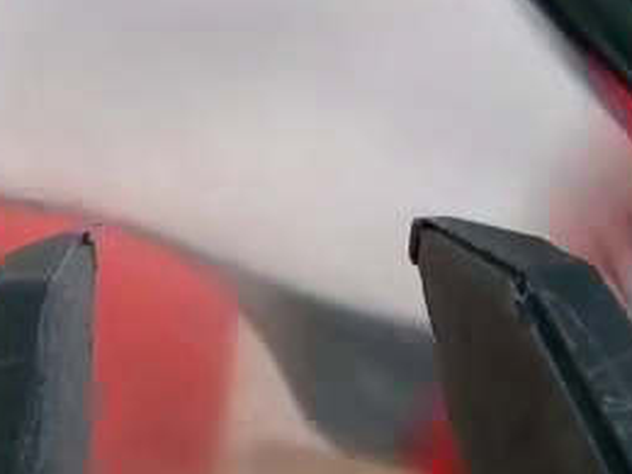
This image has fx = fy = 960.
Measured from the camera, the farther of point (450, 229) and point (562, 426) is point (450, 229).
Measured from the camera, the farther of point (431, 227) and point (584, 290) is point (431, 227).
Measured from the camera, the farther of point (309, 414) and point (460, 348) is point (309, 414).
